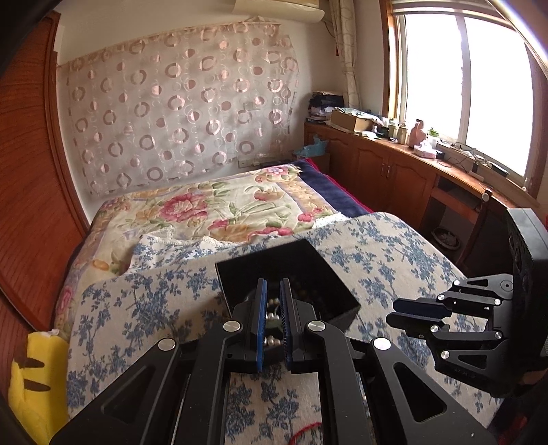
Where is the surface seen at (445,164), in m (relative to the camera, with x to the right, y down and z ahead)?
(1.165, -0.469, 1.021)

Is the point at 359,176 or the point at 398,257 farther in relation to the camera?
the point at 359,176

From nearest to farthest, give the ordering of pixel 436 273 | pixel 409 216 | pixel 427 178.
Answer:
1. pixel 436 273
2. pixel 427 178
3. pixel 409 216

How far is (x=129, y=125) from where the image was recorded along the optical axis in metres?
1.374

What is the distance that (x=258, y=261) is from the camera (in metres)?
0.274

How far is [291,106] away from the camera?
1887mm

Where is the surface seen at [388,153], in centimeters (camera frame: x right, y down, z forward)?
(81.5, -56.7, 125.9)

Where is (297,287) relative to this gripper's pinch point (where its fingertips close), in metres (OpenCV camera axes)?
(0.030, 0.034, 0.132)

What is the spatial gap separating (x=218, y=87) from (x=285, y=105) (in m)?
0.692

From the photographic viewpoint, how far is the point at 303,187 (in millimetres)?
1211

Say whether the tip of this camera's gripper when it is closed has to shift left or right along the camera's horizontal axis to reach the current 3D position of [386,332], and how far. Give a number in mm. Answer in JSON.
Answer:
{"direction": "right", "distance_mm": 147}

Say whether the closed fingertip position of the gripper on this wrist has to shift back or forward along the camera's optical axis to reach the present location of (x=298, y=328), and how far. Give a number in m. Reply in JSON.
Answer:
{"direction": "back", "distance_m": 0.054}

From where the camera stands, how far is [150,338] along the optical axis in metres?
0.217

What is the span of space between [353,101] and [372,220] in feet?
6.230

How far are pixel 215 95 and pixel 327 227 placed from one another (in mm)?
1820

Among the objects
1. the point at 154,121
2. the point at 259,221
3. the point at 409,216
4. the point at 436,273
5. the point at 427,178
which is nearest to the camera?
the point at 436,273

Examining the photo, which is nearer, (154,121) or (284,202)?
(284,202)

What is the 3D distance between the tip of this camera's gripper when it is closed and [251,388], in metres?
0.141

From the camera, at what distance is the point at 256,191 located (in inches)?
46.48

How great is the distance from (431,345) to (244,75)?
2.144 metres

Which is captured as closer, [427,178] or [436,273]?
[436,273]

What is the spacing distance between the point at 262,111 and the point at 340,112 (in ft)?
2.446

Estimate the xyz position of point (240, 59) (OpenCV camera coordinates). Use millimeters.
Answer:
(-306, -1597, 1430)

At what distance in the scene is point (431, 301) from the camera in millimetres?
146

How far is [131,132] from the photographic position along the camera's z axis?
1.421m

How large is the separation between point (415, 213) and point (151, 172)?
2.239 meters

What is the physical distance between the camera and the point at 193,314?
10.04 inches
